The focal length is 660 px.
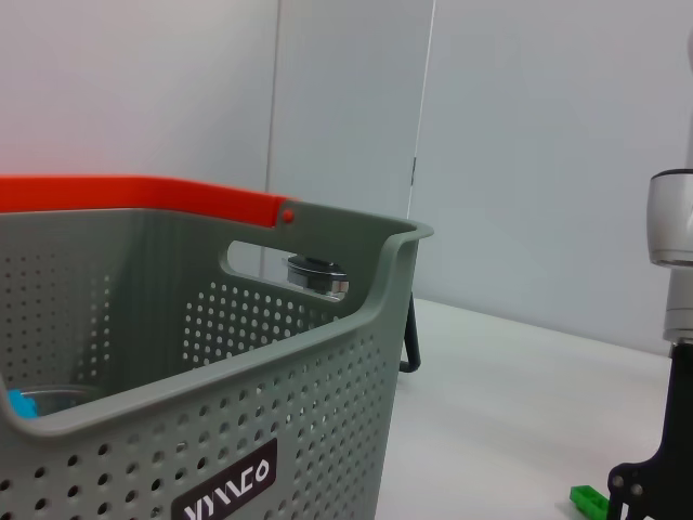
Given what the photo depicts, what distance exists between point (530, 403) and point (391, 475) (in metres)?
0.212

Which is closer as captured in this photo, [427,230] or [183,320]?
[427,230]

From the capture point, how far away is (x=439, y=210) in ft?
3.161

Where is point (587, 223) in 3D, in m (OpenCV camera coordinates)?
(0.321, -0.053, 0.862)

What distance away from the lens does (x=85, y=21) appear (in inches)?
17.90

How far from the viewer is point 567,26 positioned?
0.839m

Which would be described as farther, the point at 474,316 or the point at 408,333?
the point at 474,316

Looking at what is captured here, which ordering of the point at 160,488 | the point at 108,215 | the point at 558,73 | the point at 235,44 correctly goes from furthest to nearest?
the point at 558,73 > the point at 235,44 > the point at 108,215 > the point at 160,488

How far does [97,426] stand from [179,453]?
0.144ft

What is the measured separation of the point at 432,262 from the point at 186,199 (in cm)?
54.7

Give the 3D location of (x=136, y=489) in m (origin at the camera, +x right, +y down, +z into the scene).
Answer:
(-0.067, 0.074, 0.219)

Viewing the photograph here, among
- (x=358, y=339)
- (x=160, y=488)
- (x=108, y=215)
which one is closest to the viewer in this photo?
(x=160, y=488)

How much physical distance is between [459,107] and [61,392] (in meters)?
0.675

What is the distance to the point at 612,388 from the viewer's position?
70.1 centimetres

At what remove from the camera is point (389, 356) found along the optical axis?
36.5cm

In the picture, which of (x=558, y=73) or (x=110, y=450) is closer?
(x=110, y=450)

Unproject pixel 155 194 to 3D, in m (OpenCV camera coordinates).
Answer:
(-0.140, -0.053, 0.504)

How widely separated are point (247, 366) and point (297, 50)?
487 mm

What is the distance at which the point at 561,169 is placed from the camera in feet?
2.849

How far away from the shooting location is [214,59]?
1.850ft

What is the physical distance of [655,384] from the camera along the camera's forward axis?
726mm

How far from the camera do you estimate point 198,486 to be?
9.53 inches

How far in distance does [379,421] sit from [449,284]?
62.0 centimetres
